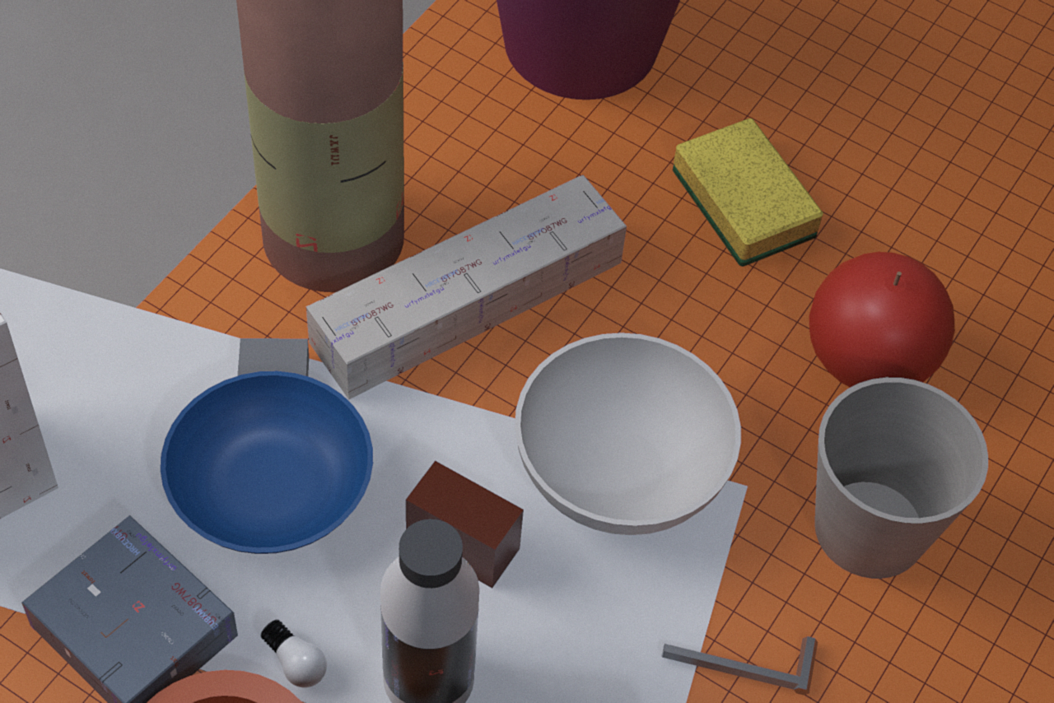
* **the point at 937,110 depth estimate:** 49.2 in.
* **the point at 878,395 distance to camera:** 40.3 in.
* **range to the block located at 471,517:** 39.6 in.
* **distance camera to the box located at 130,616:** 38.5 in.
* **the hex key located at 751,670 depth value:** 39.5 in.
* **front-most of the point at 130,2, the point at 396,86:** The point at 396,86.
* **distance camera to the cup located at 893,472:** 42.0 in.
